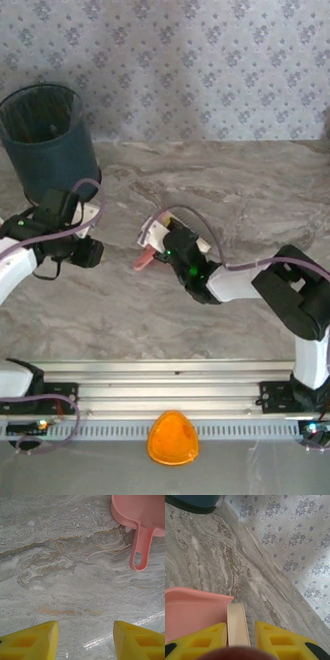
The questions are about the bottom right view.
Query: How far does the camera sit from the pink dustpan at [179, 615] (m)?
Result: 0.160 metres
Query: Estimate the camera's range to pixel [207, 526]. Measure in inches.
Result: 12.0 inches
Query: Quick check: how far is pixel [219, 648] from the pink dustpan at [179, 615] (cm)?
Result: 12.0 centimetres
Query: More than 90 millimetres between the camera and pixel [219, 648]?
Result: no
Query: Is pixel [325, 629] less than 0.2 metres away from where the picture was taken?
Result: no
